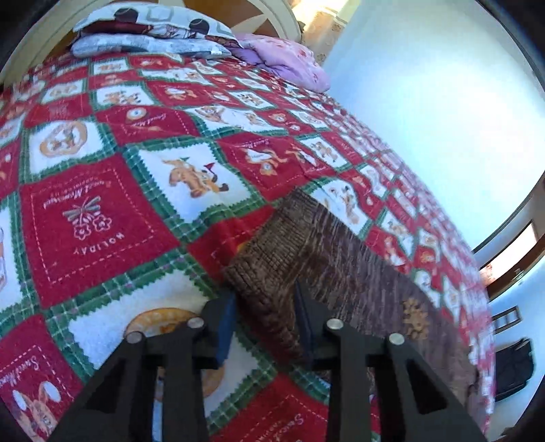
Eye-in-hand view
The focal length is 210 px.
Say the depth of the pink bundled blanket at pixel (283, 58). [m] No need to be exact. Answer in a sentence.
The estimated depth of the pink bundled blanket at pixel (283, 58) from the camera is 0.64 meters.
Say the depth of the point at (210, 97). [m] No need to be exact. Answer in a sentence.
The estimated depth of the point at (210, 97) from the camera is 0.25 meters.
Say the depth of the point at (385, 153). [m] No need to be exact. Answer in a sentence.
The estimated depth of the point at (385, 153) from the camera is 0.65 meters.
